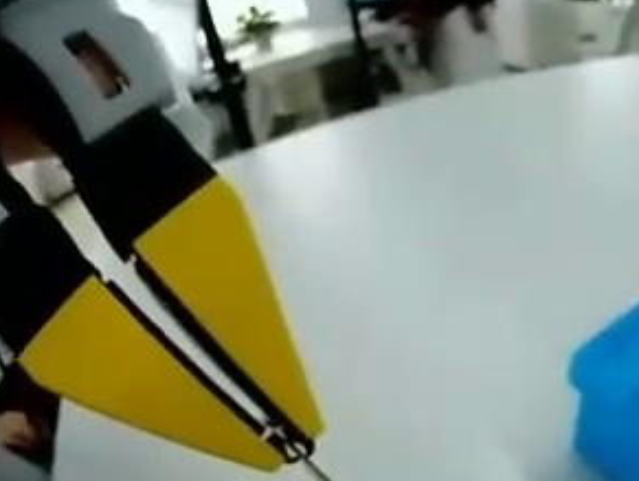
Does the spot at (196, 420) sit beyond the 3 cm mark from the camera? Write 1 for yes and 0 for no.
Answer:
1
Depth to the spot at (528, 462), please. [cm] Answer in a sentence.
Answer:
The camera is separated from the spot at (528, 462) by 17 cm.
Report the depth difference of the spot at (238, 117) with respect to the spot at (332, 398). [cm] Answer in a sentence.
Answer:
The spot at (238, 117) sits deeper in the scene than the spot at (332, 398), by 60 cm.
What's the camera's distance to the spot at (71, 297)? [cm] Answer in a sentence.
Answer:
The distance between the camera and the spot at (71, 297) comes out to 7 cm.
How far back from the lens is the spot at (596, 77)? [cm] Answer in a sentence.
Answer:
Seen from the camera, the spot at (596, 77) lies at a depth of 66 cm.
